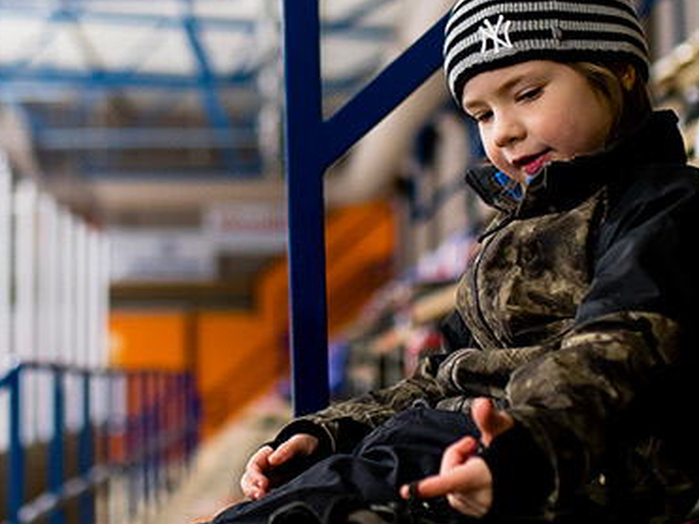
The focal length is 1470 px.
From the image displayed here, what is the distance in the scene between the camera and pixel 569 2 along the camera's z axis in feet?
4.78

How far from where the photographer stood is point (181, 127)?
20147mm

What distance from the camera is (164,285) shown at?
20.4 m

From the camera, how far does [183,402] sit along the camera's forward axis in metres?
13.8

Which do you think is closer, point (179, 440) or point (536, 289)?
point (536, 289)

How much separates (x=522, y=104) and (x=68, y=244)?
10567mm

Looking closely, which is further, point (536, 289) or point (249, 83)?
point (249, 83)

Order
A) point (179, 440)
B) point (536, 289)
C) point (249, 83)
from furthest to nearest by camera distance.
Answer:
point (249, 83)
point (179, 440)
point (536, 289)

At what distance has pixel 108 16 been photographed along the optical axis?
1298 cm

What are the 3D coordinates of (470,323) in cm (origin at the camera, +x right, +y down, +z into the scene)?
(12, 6, 157)

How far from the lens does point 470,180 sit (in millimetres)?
1653

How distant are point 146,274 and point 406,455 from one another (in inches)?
713

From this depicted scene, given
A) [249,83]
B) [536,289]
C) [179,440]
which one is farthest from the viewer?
[249,83]

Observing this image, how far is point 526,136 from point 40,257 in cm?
881

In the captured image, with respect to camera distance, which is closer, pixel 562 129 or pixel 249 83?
pixel 562 129

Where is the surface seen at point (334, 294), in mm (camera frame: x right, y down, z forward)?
(-232, 446, 19945)

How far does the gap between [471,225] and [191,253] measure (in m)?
9.20

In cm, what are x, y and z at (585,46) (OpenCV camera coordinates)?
(22, -21, 146)

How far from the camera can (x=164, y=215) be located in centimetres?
1986

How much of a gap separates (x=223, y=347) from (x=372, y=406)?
19293mm

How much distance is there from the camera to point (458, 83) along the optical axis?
155cm

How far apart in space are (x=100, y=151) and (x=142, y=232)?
1415 millimetres

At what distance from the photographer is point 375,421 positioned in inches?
62.0
